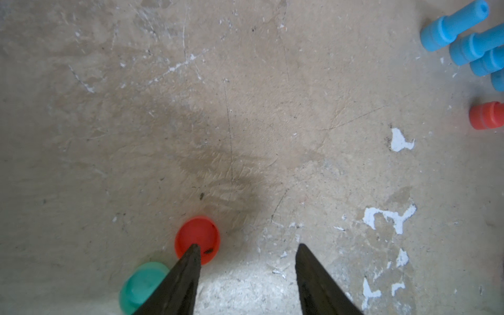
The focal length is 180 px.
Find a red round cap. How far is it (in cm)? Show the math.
Position in the image: (198, 231)
Edge pixels: (177, 233), (219, 244)
Apparent size = sqrt((219 - 177)**2 + (244 - 233)**2) = 43 px
Real size ~ 2.7 cm
Distance = focal length * real size / apparent size = 180 * 2.7 / 43 = 11.3 cm
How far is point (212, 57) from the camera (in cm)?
12.4
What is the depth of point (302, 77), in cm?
14.2
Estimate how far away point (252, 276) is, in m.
0.120
